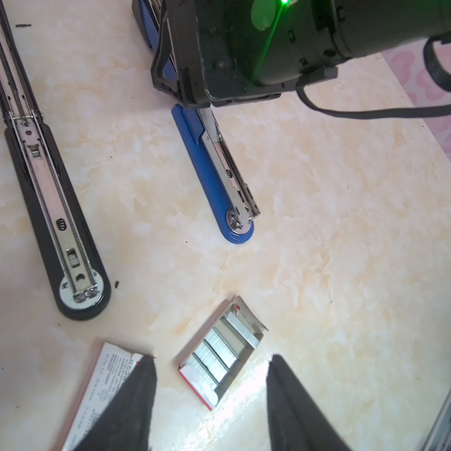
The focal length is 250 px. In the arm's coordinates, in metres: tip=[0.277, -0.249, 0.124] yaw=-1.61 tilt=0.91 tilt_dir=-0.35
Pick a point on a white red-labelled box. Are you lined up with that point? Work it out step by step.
White red-labelled box: pixel (105, 386)
Spot straight below the gripper: (151, 352)
Error right in the image ≈ -0.030 m
Error up in the image ≈ -0.018 m
Image right, in the arm's axes = (cos(yaw), sin(yaw)) = (cos(-1.61), sin(-1.61)) = (-0.039, -0.999)
Image up, in the arm's axes = (-sin(yaw), cos(yaw)) = (0.999, -0.039)
Move = error right × image right + error up × image up = -0.030 × (-0.039, -0.999) + (-0.018) × (0.999, -0.039) = (-0.017, 0.031) m
Goal = tip + move = (0.277, -0.249) + (-0.017, 0.031) = (0.260, -0.218) m
Length of the move = √((-0.017)² + 0.031²) = 0.035 m
Lined up (within 0.02 m)? 0.035 ≥ 0.02, so no
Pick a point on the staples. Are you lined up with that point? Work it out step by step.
Staples: pixel (220, 353)
Spot straight below the gripper: (151, 352)
Error right in the image ≈ 0.058 m
Error up in the image ≈ -0.003 m
Image right, in the arm's axes = (cos(yaw), sin(yaw)) = (cos(-1.61), sin(-1.61)) = (-0.039, -0.999)
Image up, in the arm's axes = (-sin(yaw), cos(yaw)) = (0.999, -0.039)
Move = error right × image right + error up × image up = 0.058 × (-0.039, -0.999) + (-0.003) × (0.999, -0.039) = (-0.005, -0.058) m
Goal = tip + move = (0.277, -0.249) + (-0.005, -0.058) = (0.272, -0.307) m
Length of the move = √((-0.005)² + (-0.058)²) = 0.058 m
Lined up (within 0.02 m)? 0.058 ≥ 0.02, so no
